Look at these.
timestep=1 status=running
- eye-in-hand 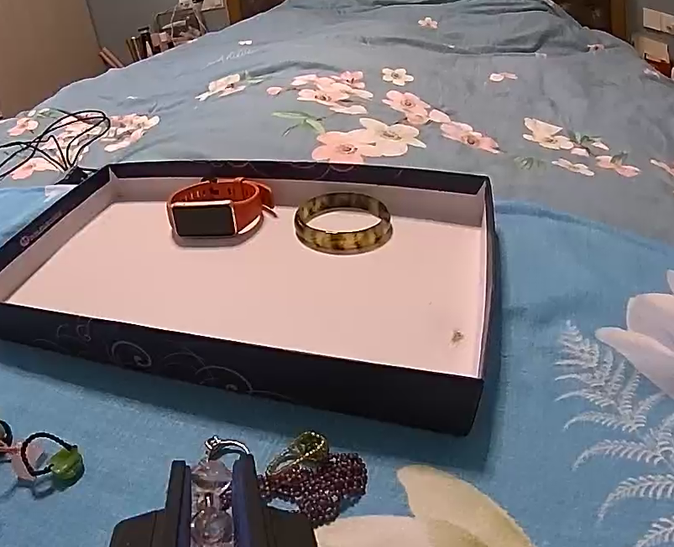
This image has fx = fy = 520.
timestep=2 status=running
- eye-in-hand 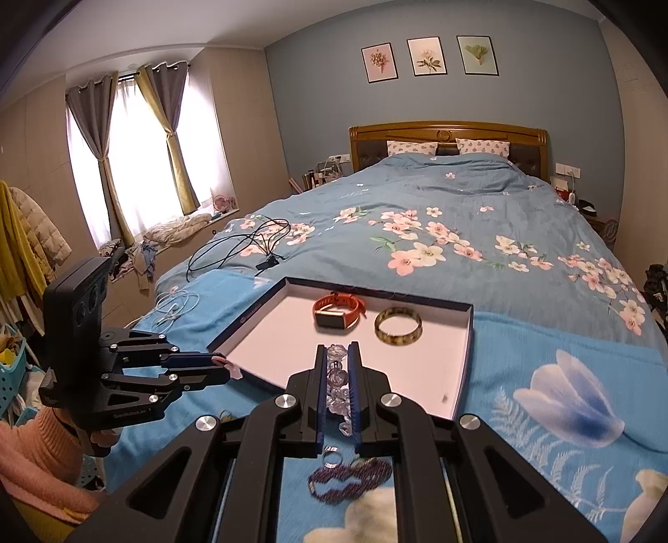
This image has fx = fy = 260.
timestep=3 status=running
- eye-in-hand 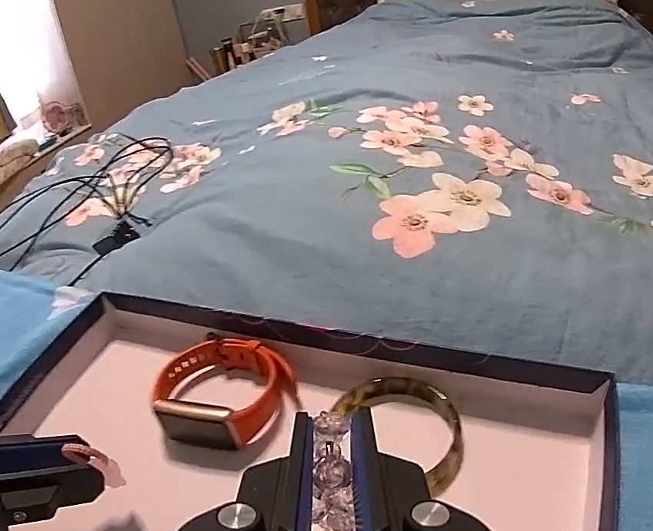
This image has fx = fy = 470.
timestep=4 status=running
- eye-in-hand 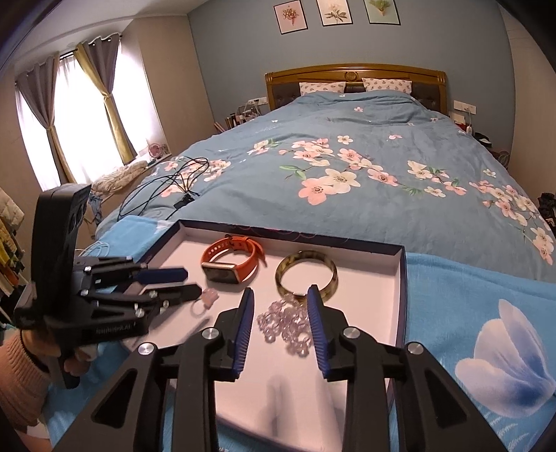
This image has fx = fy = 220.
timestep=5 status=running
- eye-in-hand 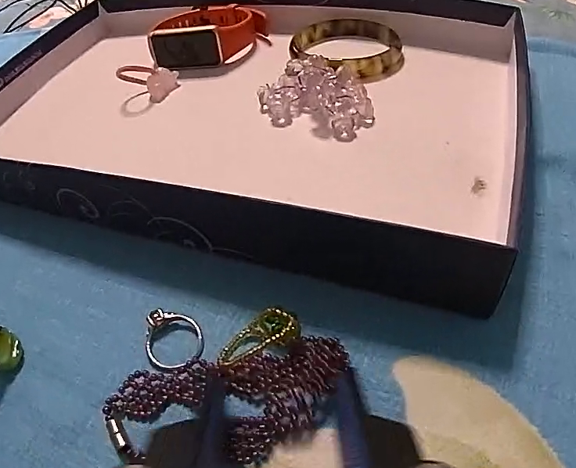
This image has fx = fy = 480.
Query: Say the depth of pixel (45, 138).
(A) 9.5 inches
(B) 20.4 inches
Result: (A)
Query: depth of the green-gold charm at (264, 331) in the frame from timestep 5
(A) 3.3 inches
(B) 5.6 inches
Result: (B)
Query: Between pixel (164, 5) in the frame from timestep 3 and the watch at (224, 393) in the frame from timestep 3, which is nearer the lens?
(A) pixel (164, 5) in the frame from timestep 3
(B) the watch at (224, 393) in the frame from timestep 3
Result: (B)
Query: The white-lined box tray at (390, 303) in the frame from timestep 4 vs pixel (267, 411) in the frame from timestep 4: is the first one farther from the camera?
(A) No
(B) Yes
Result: (B)
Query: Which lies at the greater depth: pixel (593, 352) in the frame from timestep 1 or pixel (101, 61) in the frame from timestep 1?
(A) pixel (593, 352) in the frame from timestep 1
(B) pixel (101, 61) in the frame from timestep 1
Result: (B)
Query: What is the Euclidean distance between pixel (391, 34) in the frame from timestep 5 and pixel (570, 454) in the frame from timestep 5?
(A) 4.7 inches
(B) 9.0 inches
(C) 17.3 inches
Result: (B)
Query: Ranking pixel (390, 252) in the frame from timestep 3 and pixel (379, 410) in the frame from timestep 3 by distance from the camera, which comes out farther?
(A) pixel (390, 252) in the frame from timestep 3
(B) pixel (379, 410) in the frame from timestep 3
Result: (A)
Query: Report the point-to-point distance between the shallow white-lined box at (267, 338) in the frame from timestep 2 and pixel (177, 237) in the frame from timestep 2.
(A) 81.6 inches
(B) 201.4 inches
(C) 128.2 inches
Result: (A)
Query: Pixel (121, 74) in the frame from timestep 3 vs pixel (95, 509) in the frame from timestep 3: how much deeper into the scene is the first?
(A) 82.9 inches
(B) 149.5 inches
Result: (A)
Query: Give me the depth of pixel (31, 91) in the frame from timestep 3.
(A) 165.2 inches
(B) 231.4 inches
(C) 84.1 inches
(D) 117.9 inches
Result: (C)
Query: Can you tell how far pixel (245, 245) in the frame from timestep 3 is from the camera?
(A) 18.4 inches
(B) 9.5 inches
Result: (A)
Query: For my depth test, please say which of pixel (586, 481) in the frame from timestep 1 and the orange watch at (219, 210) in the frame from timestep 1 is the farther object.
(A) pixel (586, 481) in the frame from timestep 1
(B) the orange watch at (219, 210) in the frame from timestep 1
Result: (B)
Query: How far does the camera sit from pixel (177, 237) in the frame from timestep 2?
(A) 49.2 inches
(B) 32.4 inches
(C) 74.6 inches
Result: (C)
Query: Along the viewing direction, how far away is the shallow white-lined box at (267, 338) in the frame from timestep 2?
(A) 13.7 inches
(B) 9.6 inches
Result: (A)
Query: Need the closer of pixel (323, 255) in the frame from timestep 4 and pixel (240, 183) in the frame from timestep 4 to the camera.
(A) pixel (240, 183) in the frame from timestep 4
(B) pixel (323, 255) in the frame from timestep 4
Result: (B)
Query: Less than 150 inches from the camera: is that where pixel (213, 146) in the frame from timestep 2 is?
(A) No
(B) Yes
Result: (B)
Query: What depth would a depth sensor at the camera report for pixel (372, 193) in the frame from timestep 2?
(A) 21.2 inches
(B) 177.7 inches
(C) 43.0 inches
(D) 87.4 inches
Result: (C)
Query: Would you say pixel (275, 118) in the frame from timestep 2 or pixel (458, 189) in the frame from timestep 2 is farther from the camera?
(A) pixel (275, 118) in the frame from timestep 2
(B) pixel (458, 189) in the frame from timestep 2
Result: (A)
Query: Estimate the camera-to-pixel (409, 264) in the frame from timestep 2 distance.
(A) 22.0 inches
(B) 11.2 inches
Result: (A)
